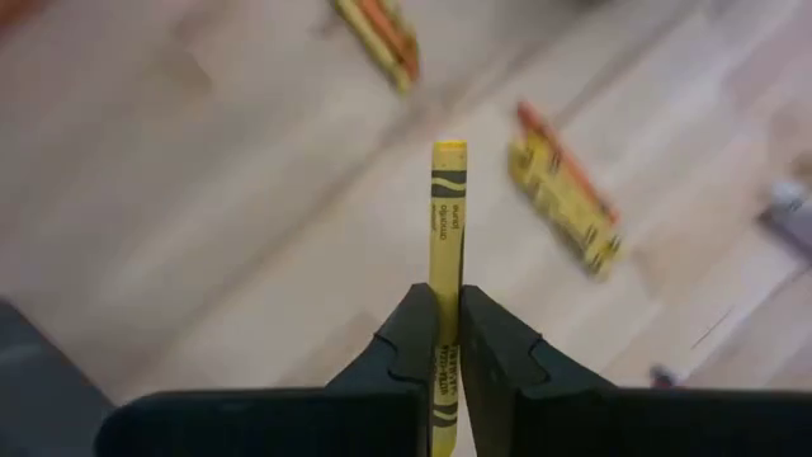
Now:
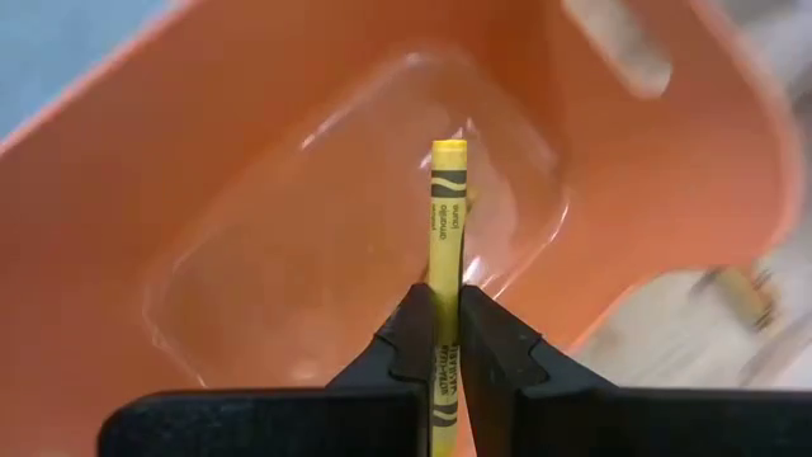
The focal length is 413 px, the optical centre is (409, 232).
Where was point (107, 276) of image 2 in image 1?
out of view
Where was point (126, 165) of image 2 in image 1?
out of view
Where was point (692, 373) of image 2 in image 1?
[311, 133]
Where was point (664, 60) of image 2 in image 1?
out of view
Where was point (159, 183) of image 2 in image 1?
out of view
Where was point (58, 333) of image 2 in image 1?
out of view
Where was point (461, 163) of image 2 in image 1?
moved
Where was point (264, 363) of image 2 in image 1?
out of view
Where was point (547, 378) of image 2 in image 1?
on the gripper
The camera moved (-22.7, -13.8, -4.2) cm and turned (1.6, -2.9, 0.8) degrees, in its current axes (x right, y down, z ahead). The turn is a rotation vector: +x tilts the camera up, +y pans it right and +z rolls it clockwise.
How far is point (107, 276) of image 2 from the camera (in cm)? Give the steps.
Match in image 1: out of view, so can't triangulate
Estimated depth ≈ 18.9 cm
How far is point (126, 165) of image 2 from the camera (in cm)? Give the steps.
Match in image 1: out of view, so can't triangulate
Estimated depth ≈ 14.8 cm
